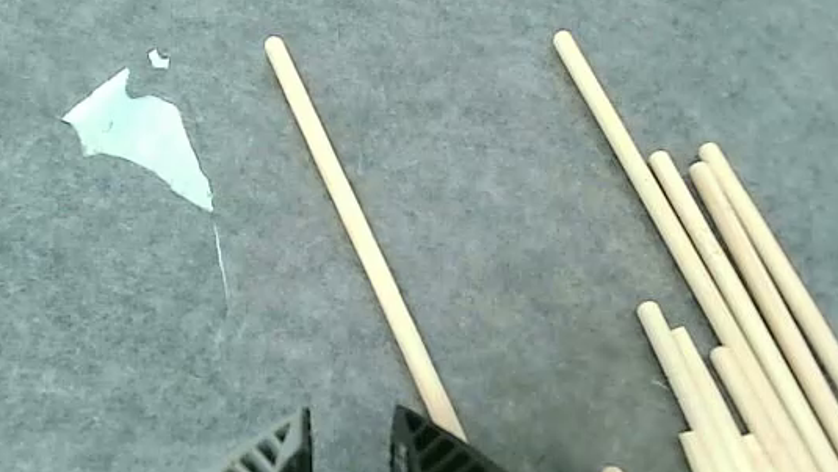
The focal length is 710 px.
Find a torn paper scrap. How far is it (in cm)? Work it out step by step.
Location: (146, 129)
Opposite edges: (88, 97), (212, 195)
Size in the image = √((212 − 88)² + (195 − 97)²) = 158 px
True size ≈ 4.3 cm
Distance from the camera = focal length × true size ÷ size in the image = 710 × 4.3 ÷ 158 = 19.3 cm
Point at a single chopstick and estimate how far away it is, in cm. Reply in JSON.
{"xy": [357, 237], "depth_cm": 18.5}
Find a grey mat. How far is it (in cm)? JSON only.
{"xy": [11, 347], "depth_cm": 16.4}
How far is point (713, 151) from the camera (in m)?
0.211
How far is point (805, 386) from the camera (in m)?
0.191
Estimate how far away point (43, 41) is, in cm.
19.3
